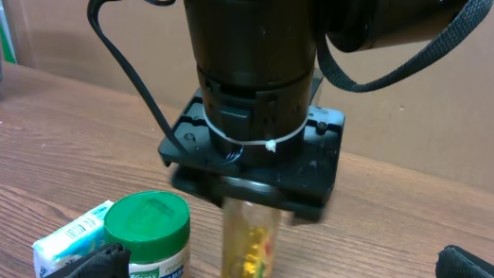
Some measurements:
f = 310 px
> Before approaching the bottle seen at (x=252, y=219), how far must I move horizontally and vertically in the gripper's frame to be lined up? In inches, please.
Left 1.1 in / down 2.7 in.
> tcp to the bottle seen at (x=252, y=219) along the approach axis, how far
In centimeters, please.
10.7 cm.
